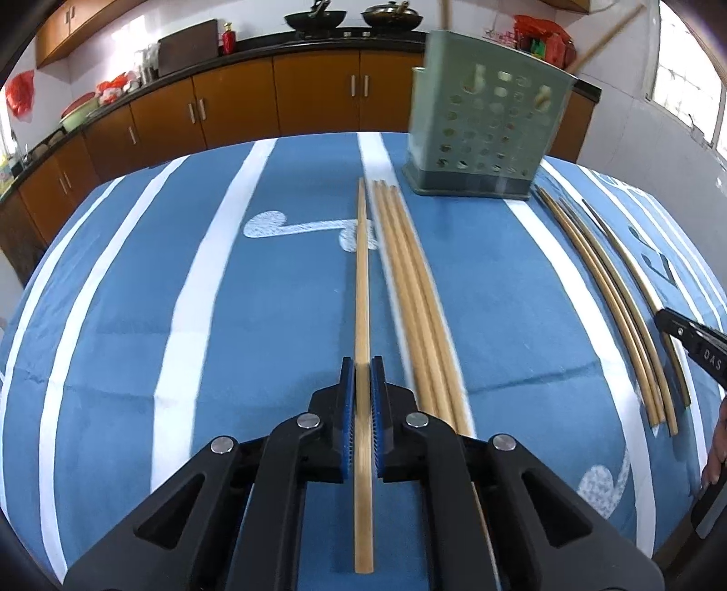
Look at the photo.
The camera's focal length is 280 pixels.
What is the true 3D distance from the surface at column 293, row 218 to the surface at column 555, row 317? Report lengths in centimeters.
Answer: roughly 20.1 centimeters
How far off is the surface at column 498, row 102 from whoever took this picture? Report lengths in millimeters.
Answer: 161 millimeters or so.
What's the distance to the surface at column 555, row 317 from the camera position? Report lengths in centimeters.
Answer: It's 15.2 centimeters away.
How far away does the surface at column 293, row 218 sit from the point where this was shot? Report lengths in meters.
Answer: Around 0.205 meters.
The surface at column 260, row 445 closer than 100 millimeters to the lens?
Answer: Yes.
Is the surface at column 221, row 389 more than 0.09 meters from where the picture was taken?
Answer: Yes.
